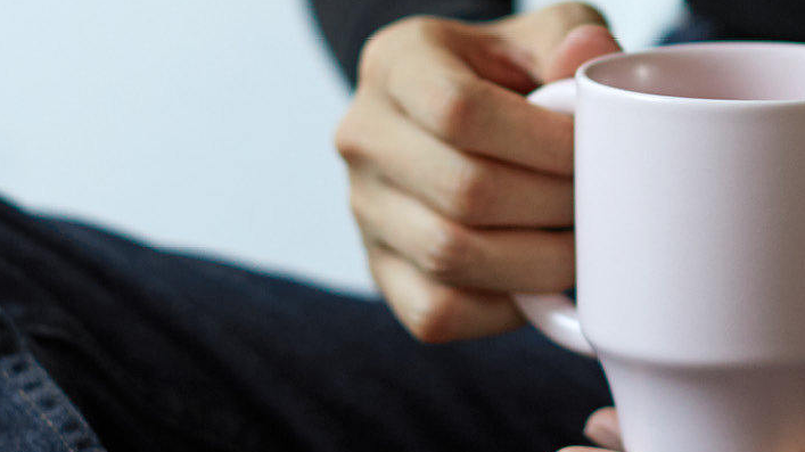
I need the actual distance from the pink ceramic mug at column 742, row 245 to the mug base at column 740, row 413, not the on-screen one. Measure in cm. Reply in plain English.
I'd say 4.9 centimeters.
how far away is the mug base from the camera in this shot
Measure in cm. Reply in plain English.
46.7 centimeters from the camera.
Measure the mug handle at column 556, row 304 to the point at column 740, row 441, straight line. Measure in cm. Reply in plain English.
I get 7.0 centimeters.
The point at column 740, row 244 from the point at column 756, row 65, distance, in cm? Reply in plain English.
Straight line: 8.9 centimeters.
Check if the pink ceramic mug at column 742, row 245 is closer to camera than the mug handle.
Yes
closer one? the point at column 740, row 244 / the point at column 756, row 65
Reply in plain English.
The point at column 740, row 244 is closest.
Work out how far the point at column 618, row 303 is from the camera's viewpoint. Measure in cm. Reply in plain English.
46.3 centimeters.
